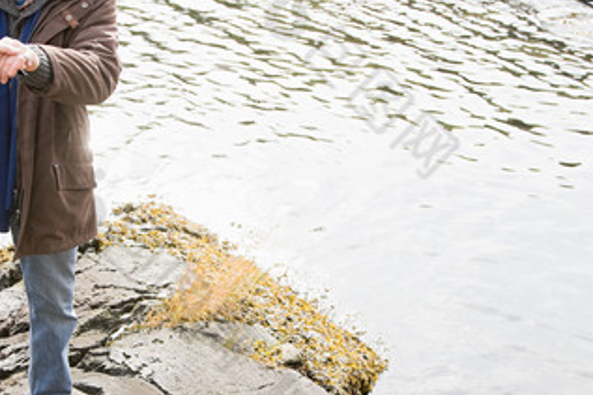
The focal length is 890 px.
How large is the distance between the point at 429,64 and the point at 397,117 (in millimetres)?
2217

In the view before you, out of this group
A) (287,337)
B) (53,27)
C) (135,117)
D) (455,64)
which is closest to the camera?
(53,27)

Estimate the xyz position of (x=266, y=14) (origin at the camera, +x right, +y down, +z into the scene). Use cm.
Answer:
(-53, -307, 1536)

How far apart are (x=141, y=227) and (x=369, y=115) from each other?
479 centimetres

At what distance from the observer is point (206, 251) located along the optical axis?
8.15 metres

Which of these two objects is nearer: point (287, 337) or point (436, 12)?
point (287, 337)

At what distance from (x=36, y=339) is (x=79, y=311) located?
1982mm

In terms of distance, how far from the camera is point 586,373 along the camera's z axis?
821cm

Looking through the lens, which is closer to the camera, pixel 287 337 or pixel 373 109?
pixel 287 337

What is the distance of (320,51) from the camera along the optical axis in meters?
14.2

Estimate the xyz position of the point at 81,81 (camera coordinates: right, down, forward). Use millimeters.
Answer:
(-918, -499, 3776)

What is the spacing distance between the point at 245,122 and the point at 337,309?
396 centimetres

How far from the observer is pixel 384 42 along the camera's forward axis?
14.8m

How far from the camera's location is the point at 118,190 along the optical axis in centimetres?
949

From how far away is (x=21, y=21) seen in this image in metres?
4.03

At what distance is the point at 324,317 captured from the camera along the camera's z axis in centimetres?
792

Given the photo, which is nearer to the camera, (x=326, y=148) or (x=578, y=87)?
(x=326, y=148)

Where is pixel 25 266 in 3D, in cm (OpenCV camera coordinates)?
(-136, 35, 436)

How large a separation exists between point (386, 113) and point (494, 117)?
1.56 m

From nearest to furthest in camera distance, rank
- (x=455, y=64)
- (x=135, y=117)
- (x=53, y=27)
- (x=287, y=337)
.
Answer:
(x=53, y=27) → (x=287, y=337) → (x=135, y=117) → (x=455, y=64)

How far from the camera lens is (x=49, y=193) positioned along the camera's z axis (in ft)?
13.4

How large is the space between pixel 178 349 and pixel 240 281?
1212 mm

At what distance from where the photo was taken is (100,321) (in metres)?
6.46
